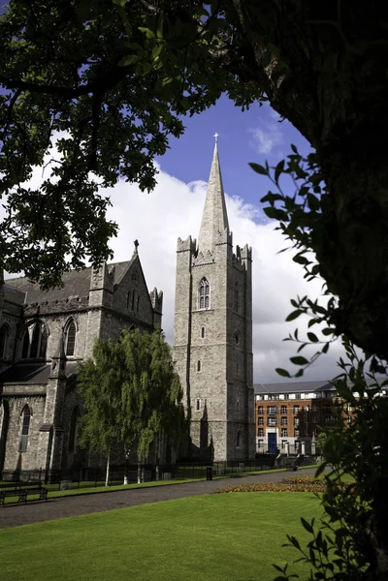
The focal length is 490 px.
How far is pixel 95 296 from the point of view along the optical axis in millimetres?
38125

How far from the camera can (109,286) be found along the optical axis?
3875 centimetres

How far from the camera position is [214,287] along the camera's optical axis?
58000mm

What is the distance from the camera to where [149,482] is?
30625mm

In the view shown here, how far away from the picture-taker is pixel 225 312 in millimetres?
55812

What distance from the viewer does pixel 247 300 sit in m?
60.9

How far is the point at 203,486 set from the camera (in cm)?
2889

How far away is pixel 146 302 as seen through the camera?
1754 inches

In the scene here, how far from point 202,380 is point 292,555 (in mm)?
45019

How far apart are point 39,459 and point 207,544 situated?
22.2m

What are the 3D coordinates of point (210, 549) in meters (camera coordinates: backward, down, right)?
(-11.07, 5.88, 0.36)

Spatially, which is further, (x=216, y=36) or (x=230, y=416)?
(x=230, y=416)

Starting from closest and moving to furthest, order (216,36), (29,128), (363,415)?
(363,415)
(216,36)
(29,128)

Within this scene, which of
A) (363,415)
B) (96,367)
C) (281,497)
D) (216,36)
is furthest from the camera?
(96,367)

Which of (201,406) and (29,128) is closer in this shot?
(29,128)

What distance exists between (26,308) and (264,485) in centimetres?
2510

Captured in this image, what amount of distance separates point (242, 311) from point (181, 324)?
7602 millimetres

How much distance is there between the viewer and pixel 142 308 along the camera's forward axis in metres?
43.6

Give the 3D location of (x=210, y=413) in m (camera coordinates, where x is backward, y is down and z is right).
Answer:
(-53.56, 13.55, 1.75)

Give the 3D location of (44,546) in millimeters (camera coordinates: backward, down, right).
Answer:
(-11258, 5908, -3451)

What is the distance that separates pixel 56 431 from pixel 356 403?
31356 millimetres

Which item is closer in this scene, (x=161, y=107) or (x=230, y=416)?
(x=161, y=107)

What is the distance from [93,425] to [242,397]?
1192 inches
